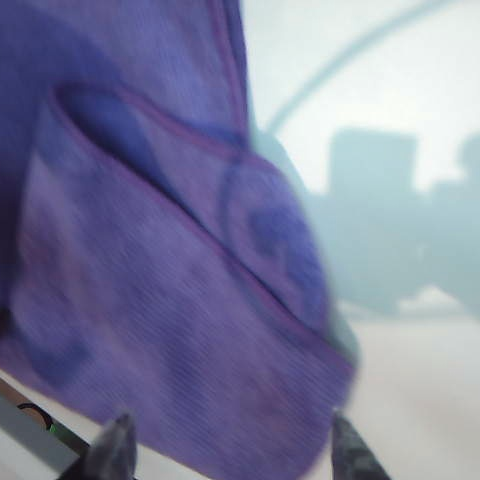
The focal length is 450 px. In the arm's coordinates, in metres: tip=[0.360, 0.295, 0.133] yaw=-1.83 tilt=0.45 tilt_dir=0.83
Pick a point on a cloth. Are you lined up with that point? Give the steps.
Cloth: at (152, 300)
Where the gripper would land: (348, 266)
Gap right in the picture ~ -0.081 m
Gap up in the picture ~ -0.026 m
Picture right, in the arm's axes = (cos(yaw), sin(yaw)) = (cos(-1.83), sin(-1.83)) = (-0.256, -0.967)
Picture up, in the arm's axes = (-sin(yaw), cos(yaw)) = (0.967, -0.256)
Move = gap right * picture right + gap up * picture up = -0.081 * (-0.256, -0.967) + (-0.026) * (0.967, -0.256) = (-0.004, 0.085) m
Target = tip + move = (0.360, 0.295) + (-0.004, 0.085) = (0.356, 0.380) m
Length of the move = sqrt((-0.004)**2 + 0.085**2) = 0.085 m
Lined up (within 0.02 m)? 0.085 >= 0.02, so no
